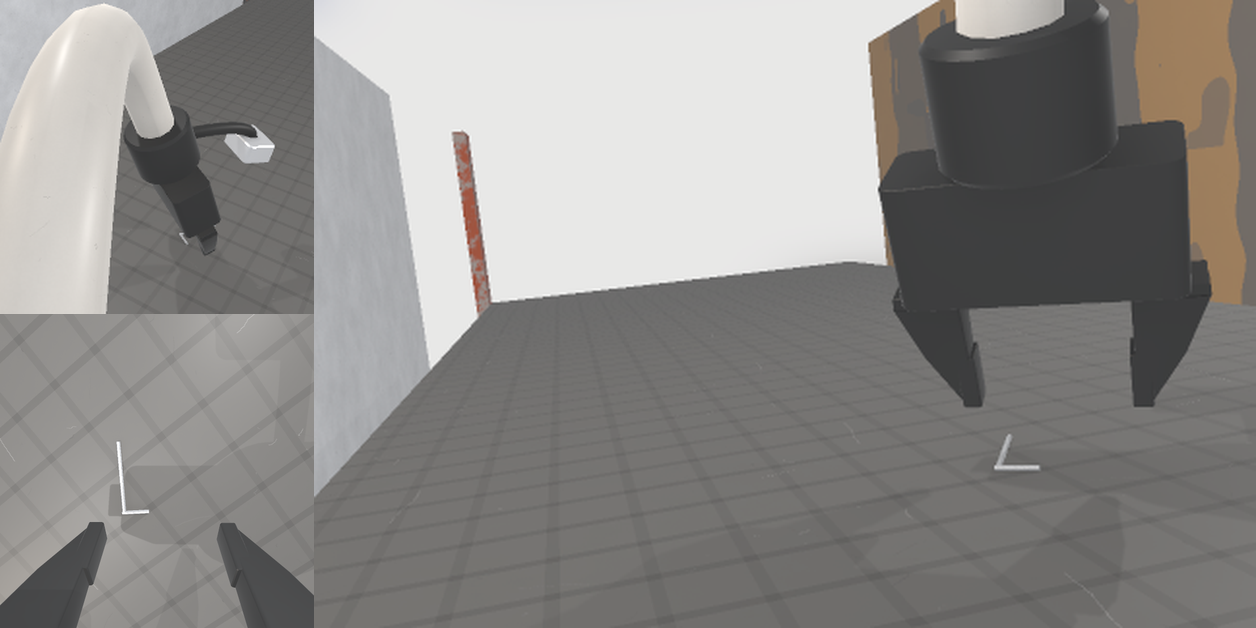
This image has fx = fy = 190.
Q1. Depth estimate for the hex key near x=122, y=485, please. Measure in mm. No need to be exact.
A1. 144 millimeters.

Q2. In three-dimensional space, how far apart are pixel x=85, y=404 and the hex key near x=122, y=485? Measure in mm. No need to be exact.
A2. 67 millimeters.

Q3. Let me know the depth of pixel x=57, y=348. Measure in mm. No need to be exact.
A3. 134 millimeters.

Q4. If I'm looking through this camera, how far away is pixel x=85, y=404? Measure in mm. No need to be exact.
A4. 139 millimeters.

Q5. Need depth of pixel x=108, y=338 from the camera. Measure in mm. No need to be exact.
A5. 132 millimeters.

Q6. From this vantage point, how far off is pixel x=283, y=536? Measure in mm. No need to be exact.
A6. 149 millimeters.

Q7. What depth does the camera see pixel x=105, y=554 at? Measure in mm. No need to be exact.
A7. 155 millimeters.

